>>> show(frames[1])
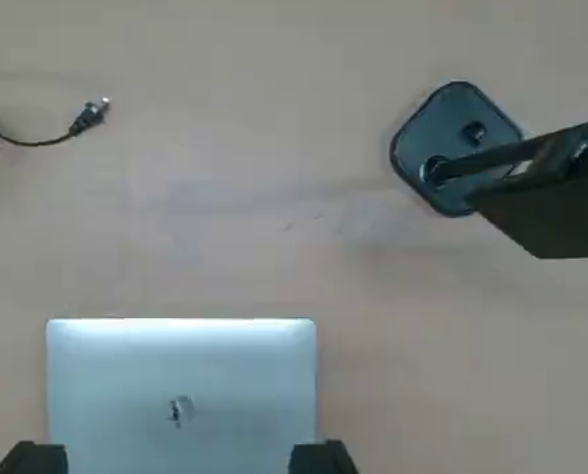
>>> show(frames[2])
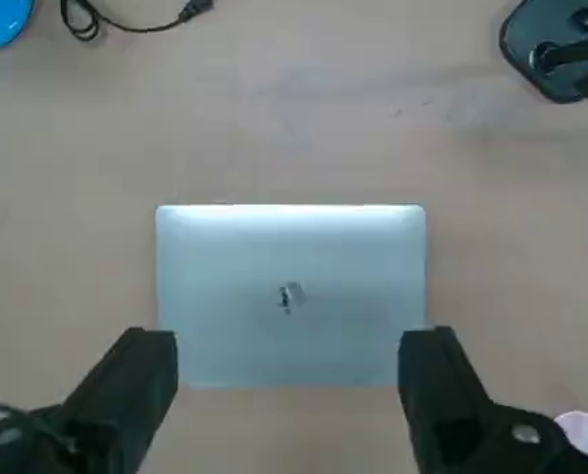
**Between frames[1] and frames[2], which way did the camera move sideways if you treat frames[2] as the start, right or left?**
right

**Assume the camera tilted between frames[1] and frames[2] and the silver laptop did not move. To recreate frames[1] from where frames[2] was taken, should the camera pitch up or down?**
up

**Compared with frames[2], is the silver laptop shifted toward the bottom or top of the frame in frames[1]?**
bottom

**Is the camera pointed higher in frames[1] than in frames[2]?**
yes

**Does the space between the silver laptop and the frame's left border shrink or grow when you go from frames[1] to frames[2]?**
grow

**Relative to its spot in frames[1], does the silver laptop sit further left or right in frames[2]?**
right

